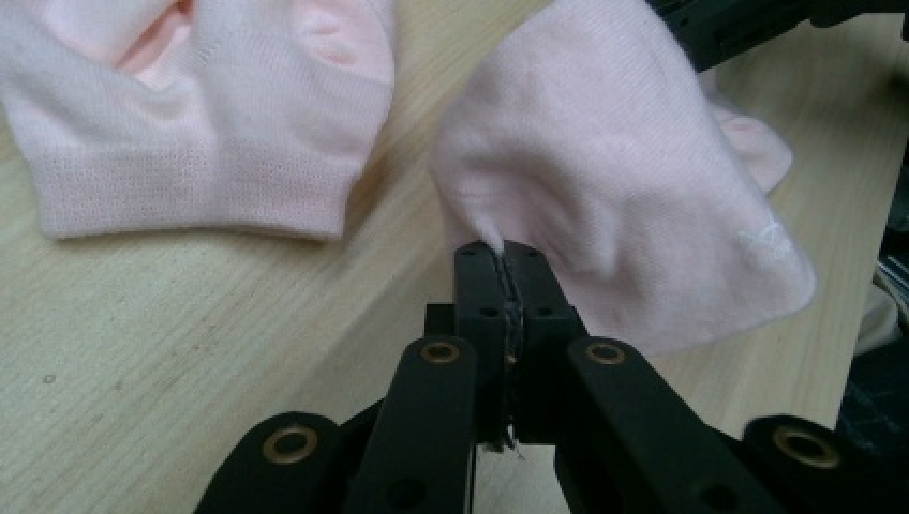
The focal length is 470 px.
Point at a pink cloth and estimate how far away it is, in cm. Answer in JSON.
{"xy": [588, 165], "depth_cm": 8.5}
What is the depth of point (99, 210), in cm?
10.1
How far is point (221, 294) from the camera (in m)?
0.107
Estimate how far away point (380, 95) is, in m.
0.121
